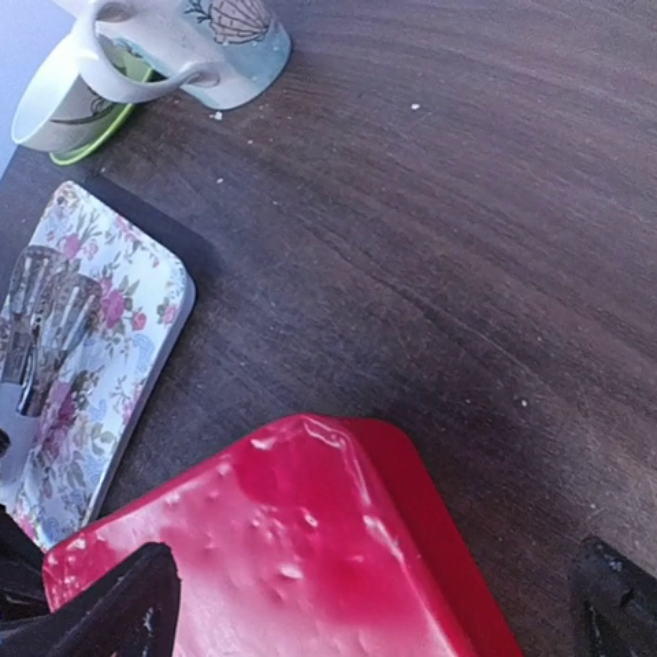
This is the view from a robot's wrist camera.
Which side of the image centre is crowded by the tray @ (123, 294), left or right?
left
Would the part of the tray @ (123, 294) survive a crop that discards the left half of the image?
no
